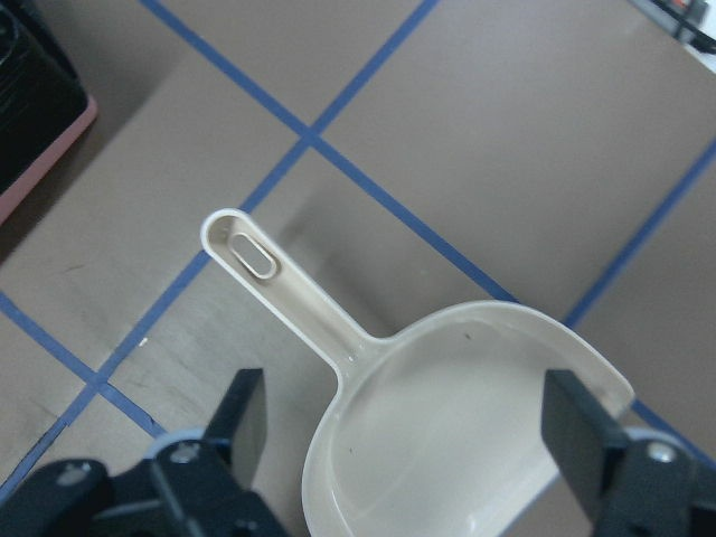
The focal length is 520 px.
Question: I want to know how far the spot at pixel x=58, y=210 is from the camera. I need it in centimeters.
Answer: about 37.6 cm

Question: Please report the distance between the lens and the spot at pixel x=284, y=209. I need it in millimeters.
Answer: about 382 mm

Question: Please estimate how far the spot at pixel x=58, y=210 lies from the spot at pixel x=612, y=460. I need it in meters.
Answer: about 0.392 m

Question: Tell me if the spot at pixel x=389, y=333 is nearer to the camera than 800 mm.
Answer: yes

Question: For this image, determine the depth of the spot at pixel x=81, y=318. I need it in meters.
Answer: about 0.368 m

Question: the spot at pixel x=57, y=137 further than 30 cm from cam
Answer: yes

